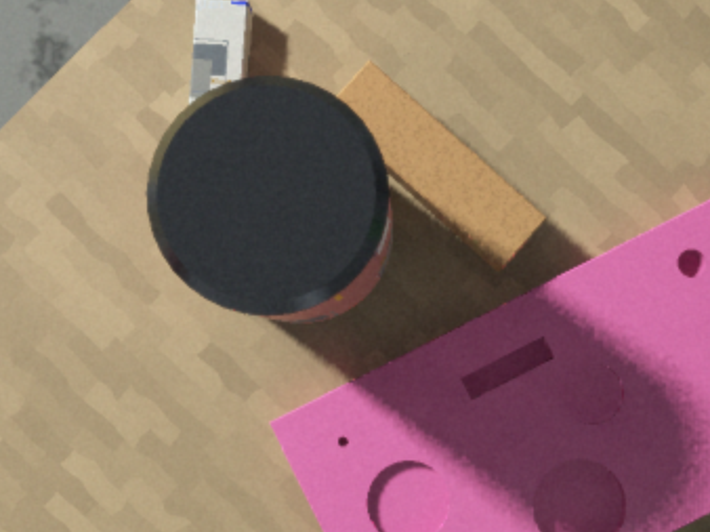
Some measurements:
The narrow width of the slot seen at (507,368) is 1.0 cm.
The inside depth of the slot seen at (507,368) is 0.9 cm.
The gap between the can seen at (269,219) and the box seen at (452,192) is 0.4 cm.
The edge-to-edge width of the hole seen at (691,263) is 1.2 cm.
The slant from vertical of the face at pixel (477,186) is 90 degrees.
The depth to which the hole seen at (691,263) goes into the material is 0.9 cm.
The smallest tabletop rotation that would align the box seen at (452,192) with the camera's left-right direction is 42 degrees.
